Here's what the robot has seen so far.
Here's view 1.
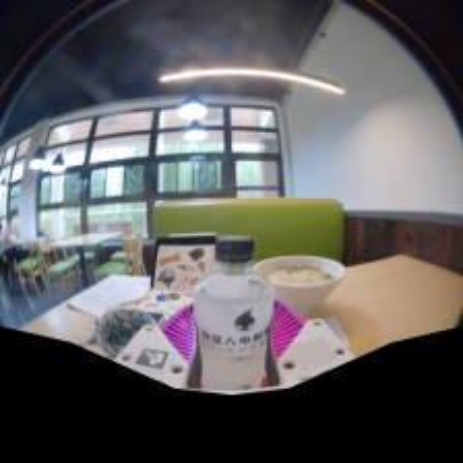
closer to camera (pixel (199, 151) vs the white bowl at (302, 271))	The white bowl at (302, 271).
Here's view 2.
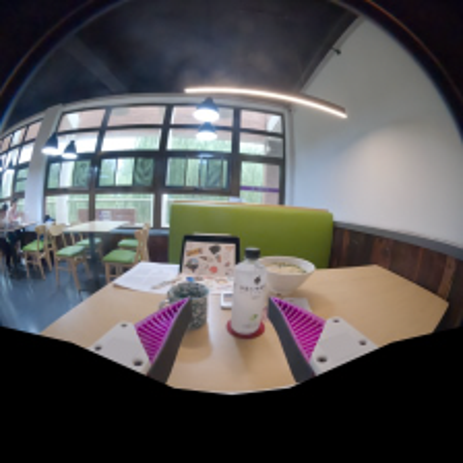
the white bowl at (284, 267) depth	62.3 cm.
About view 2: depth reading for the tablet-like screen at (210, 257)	75.7 cm.
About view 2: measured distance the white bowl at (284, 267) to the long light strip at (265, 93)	112.7 cm.
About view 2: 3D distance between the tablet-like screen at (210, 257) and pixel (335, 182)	167.0 cm.
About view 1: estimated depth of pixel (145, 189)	277.1 cm.
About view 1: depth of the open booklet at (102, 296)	39.8 cm.
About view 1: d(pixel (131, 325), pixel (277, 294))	23.9 cm.
